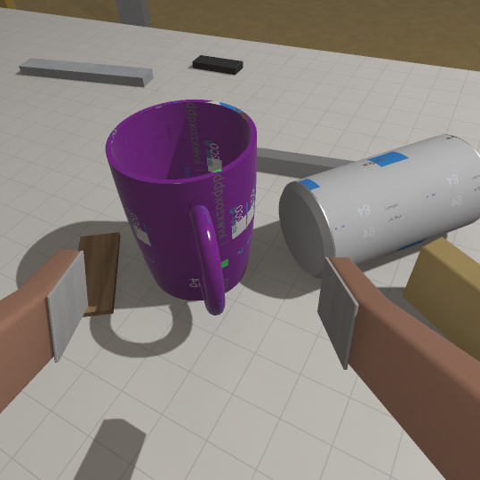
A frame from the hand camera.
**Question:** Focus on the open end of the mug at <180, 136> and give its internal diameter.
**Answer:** 3.1 inches

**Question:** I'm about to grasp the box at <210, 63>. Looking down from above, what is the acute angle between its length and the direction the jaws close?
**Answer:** 29 deg

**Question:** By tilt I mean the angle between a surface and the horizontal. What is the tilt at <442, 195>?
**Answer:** 52 deg

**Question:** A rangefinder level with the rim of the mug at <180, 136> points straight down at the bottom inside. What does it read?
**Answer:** 3.9 inches

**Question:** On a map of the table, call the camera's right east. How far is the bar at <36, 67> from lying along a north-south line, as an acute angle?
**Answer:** 70 deg

